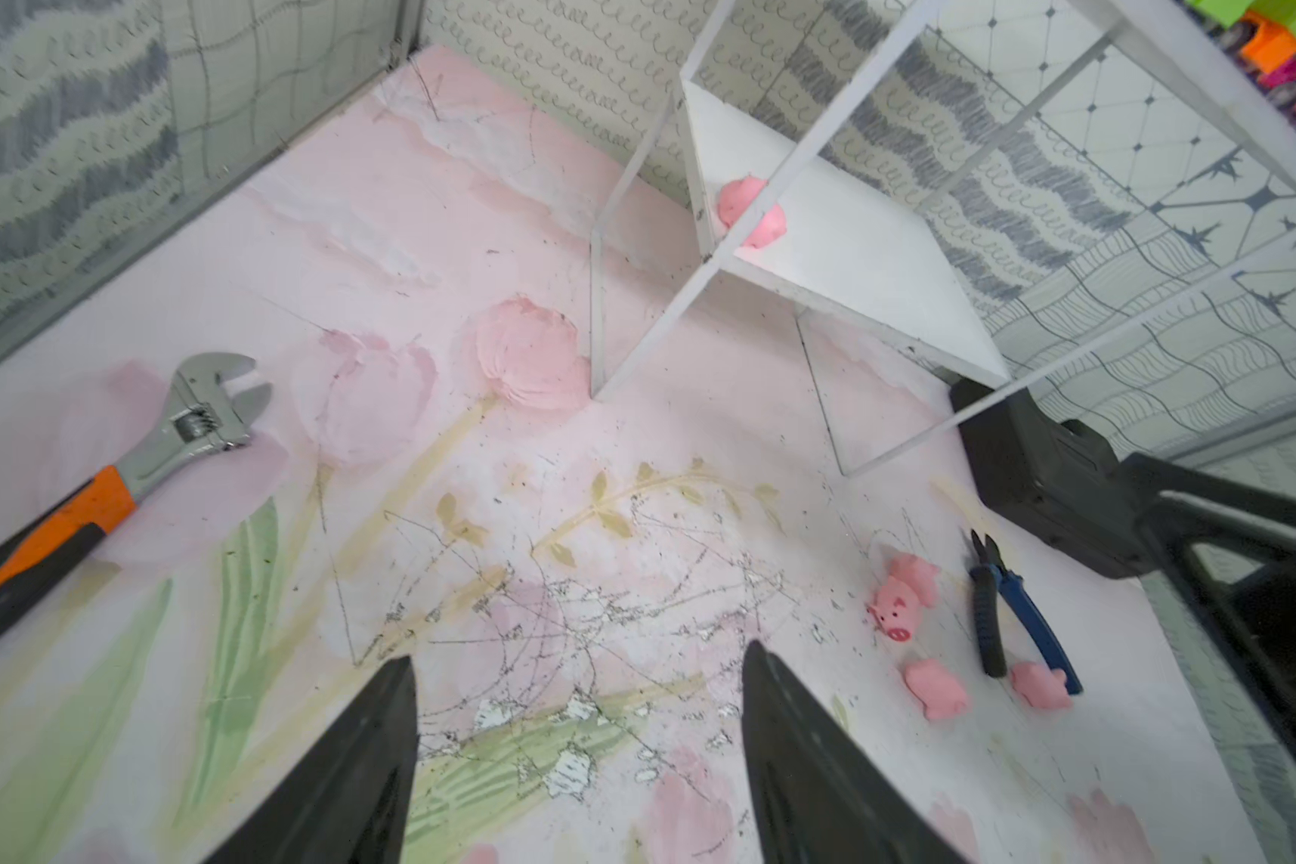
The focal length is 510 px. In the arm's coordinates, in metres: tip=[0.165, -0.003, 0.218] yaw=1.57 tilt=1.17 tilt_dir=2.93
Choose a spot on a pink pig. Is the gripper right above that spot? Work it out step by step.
Pink pig: pixel (896, 610)
Going straight down, the gripper lands at: (392, 762)
Gap right in the picture ≈ 0.371 m
Gap up in the picture ≈ 0.103 m
Picture right, in the arm's axes = (cos(yaw), sin(yaw)) = (cos(1.57), sin(1.57)) = (0.001, 1.000)
Picture up, in the arm's axes = (-sin(yaw), cos(yaw)) = (-1.000, 0.001)
Move = gap right * picture right + gap up * picture up = 0.371 * (0.001, 1.000) + 0.103 * (-1.000, 0.001) = (-0.103, 0.371) m
Goal = tip + move = (0.165, -0.003) + (-0.103, 0.371) = (0.062, 0.368) m
Distance to move = sqrt((-0.103)^2 + 0.371^2) = 0.385 m
Lined up (within 0.02 m)? 0.385 >= 0.02, so no
